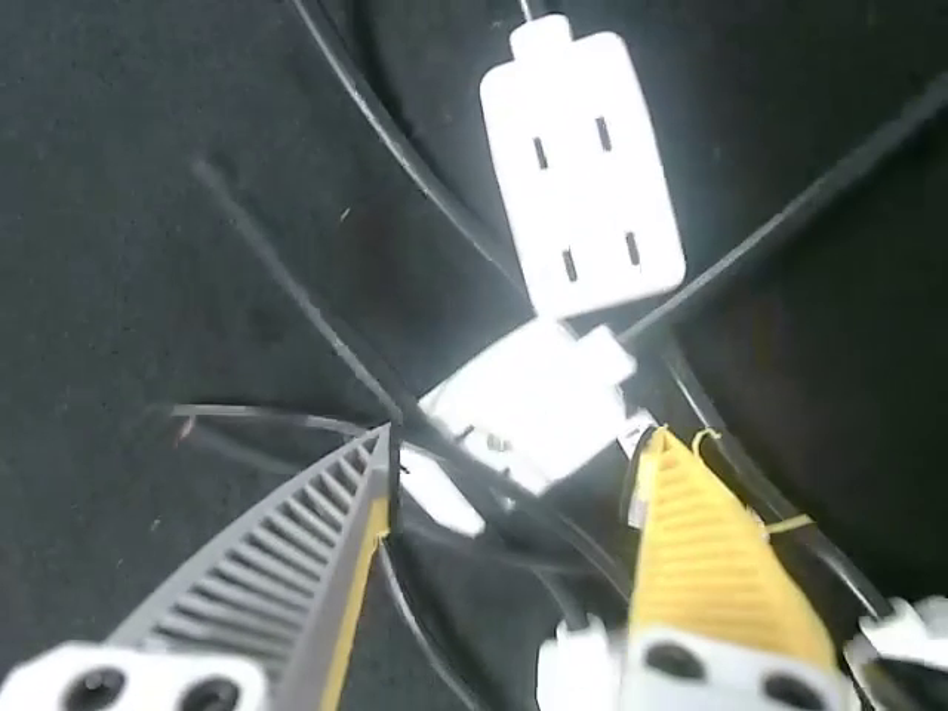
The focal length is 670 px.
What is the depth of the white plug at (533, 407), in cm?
14.0
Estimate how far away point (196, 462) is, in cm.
17.6
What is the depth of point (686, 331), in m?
0.144
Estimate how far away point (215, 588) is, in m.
0.087
